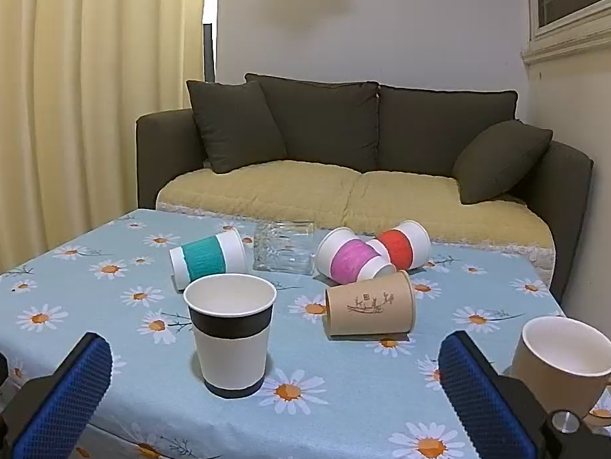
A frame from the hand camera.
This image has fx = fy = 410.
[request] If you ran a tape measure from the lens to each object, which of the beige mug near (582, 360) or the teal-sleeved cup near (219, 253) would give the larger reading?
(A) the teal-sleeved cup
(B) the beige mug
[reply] (A) the teal-sleeved cup
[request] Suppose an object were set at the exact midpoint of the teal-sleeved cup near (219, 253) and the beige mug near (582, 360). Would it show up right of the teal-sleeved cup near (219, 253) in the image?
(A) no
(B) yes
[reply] (B) yes
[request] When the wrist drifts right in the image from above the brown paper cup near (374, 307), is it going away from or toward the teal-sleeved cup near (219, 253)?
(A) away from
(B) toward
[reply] (A) away from
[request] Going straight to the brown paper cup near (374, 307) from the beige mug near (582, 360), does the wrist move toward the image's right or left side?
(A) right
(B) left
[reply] (B) left
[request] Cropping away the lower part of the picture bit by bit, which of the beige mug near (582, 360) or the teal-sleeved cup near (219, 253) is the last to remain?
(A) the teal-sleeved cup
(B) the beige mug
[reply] (A) the teal-sleeved cup
